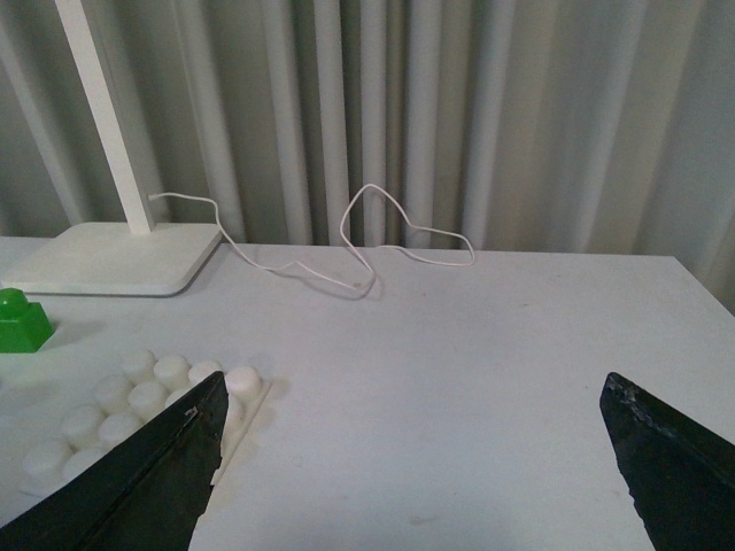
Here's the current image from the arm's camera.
What's the range from the camera to point (68, 423)? 31.8 cm.
How far off is point (571, 301) from whoever took this picture? 48.3 cm.
how far apart point (598, 341) and point (68, 423) 44.2 cm.
Estimate the distance between the camera and point (598, 341). 42.6 cm.
Can you tell how far point (453, 196) is from the camera? 60.6 cm.
